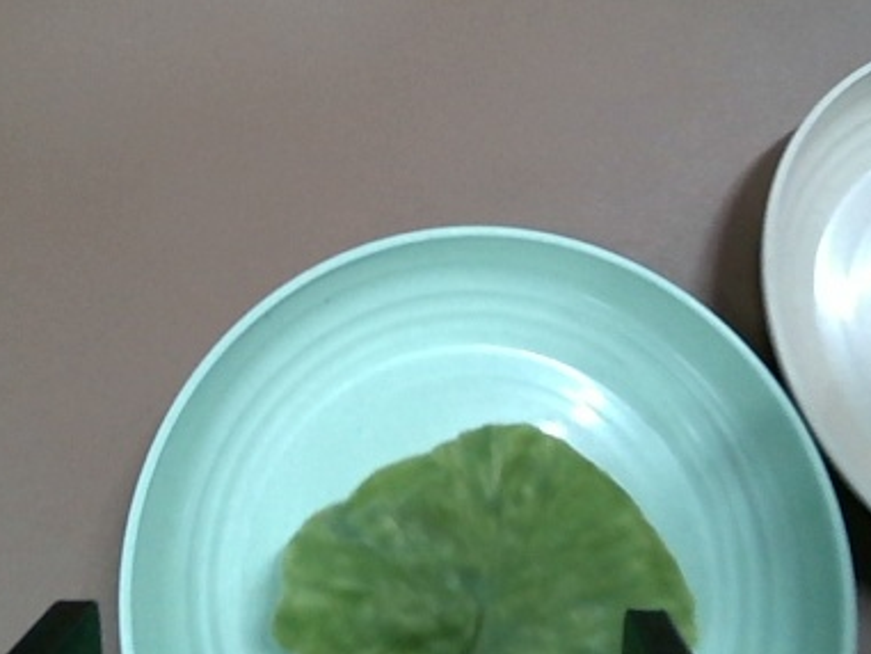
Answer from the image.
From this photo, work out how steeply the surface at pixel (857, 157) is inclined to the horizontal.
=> roughly 30°
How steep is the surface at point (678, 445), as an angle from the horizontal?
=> roughly 24°
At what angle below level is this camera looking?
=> roughly 72°
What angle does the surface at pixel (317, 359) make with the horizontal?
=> roughly 33°
